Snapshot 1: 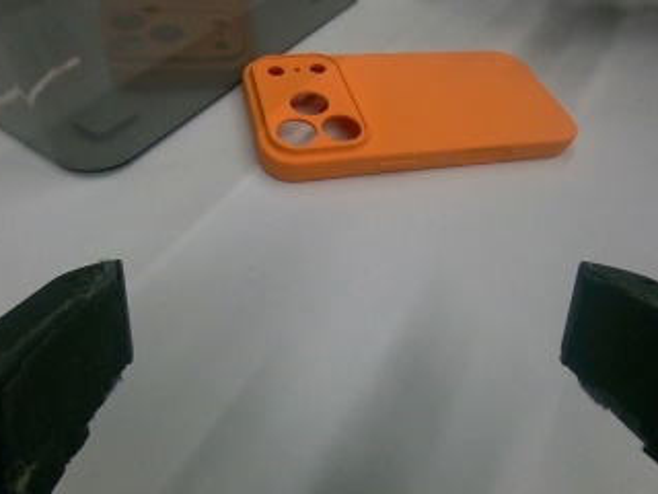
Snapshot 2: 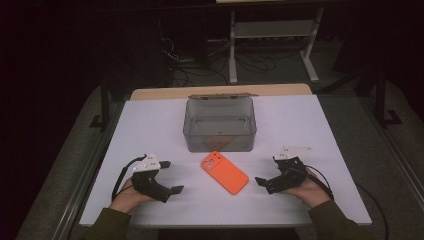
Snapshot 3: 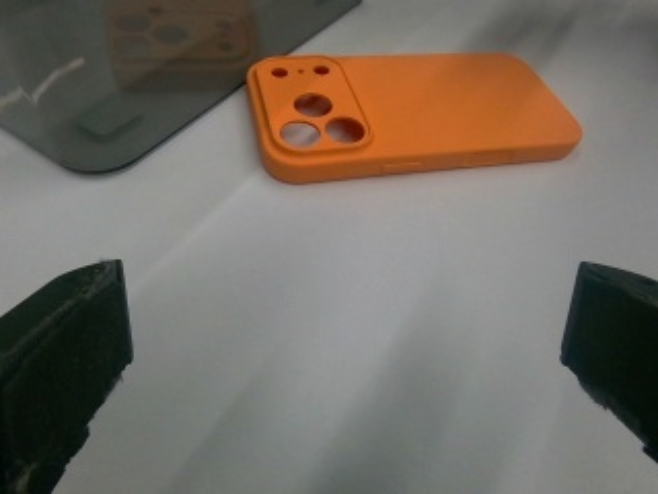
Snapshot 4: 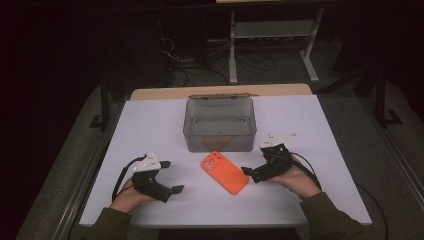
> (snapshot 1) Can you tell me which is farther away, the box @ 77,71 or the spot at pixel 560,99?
The spot at pixel 560,99
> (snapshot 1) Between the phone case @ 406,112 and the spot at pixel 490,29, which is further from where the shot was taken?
The spot at pixel 490,29
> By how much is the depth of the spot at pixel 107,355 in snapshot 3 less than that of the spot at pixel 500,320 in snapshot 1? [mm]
89 millimeters
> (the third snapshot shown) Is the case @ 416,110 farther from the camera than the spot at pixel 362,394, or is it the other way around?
The case @ 416,110
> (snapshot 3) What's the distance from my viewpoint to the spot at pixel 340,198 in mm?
Approx. 188 millimeters
